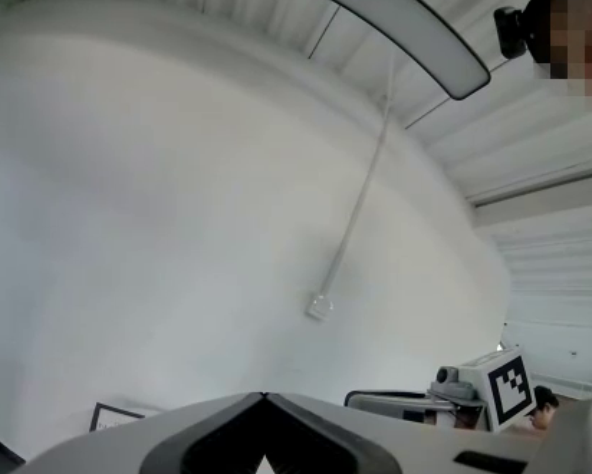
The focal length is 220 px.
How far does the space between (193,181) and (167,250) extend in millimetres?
263

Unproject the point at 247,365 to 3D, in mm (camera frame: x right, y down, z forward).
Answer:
(-167, 454, 666)

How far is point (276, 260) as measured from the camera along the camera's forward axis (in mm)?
785

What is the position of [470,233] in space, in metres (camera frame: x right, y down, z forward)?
(1.236, -0.078, 1.370)

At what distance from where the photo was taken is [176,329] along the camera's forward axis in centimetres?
60.7

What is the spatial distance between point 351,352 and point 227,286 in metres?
0.591

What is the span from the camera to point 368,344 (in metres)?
0.871

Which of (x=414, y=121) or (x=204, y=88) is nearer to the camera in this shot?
(x=204, y=88)

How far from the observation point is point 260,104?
903 millimetres

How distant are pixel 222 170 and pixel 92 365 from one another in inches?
33.44

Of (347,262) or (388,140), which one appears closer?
(347,262)

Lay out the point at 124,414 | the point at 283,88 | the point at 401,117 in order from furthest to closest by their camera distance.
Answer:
the point at 401,117, the point at 283,88, the point at 124,414

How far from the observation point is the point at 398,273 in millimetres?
1004

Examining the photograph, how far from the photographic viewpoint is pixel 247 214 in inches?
30.73

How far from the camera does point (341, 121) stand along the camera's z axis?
1049mm

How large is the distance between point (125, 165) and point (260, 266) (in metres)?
0.621

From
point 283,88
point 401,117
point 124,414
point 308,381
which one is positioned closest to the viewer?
point 124,414

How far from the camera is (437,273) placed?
112.9 centimetres

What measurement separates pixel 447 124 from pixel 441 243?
0.694m

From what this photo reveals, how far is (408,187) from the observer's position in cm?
114.3

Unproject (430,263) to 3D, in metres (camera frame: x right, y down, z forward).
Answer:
(0.742, 0.120, 1.115)

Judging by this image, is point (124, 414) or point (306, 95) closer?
point (124, 414)

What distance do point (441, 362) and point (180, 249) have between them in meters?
1.517
